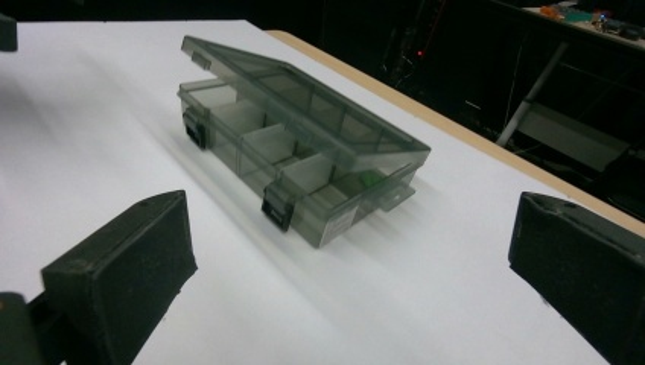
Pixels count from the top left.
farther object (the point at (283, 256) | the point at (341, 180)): The point at (341, 180).
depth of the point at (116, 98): 33.8 centimeters.
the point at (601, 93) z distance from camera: 145.5 centimeters.
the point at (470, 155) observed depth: 39.4 centimeters.
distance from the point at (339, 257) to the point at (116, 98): 28.4 centimeters.
